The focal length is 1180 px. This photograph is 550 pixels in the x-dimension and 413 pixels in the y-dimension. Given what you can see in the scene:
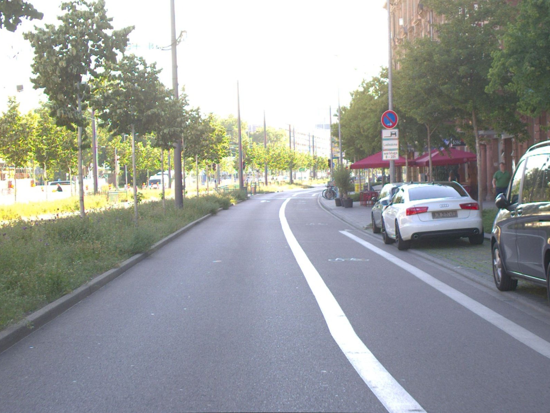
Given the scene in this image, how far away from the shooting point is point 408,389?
8403mm

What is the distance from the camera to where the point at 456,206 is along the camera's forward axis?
25.2m

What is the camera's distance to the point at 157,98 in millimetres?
34468

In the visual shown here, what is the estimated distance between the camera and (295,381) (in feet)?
28.5

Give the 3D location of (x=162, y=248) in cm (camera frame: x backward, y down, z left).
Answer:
(-2380, 85, 228)

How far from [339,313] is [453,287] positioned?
3.35 m

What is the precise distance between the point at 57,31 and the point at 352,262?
25.3 feet

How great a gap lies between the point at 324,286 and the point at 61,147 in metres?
60.0

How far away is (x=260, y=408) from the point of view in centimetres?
772

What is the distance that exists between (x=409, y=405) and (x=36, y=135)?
57771 mm

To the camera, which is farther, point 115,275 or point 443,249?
point 443,249

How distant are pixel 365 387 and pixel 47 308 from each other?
489cm

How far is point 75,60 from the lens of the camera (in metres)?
23.1

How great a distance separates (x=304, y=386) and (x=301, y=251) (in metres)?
15.0

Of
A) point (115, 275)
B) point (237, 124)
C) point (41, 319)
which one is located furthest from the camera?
point (237, 124)

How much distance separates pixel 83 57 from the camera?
2314 cm

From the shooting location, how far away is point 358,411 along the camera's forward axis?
301 inches

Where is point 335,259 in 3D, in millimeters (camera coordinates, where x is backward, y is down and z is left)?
(-20954, 940, -1070)

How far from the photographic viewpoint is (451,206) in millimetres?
25181

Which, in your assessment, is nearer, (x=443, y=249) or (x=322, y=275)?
(x=322, y=275)

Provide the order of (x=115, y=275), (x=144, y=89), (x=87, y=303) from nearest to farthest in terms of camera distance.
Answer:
(x=87, y=303)
(x=115, y=275)
(x=144, y=89)

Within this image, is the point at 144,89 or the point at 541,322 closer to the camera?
the point at 541,322

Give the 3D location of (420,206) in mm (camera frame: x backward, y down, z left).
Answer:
(-25321, -1, -3118)
